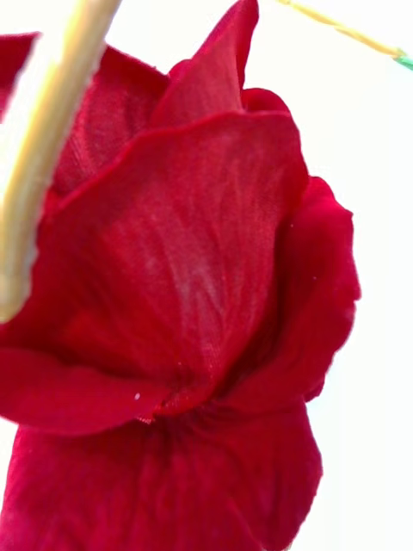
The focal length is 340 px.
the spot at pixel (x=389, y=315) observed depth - 10.6 cm.
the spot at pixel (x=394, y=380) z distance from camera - 10.8 cm.
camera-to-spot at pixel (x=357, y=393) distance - 10.8 cm.
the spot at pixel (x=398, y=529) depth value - 11.4 cm.
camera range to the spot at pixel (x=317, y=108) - 9.7 cm.
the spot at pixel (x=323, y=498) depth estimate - 11.1 cm.
